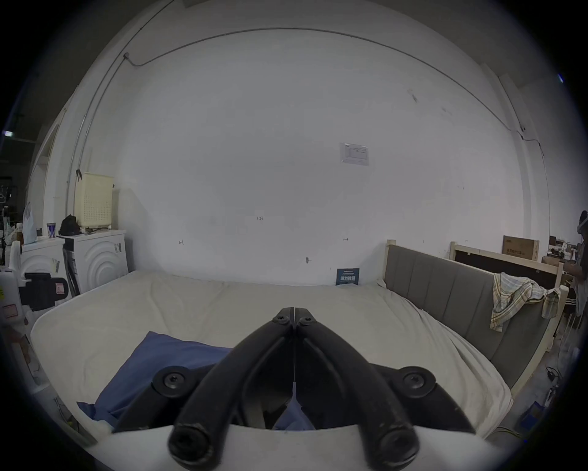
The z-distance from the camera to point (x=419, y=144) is 116.2 centimeters.
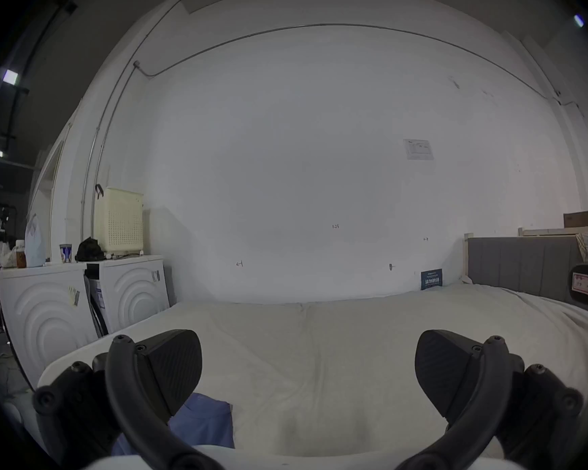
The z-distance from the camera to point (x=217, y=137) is 130.9 centimeters.
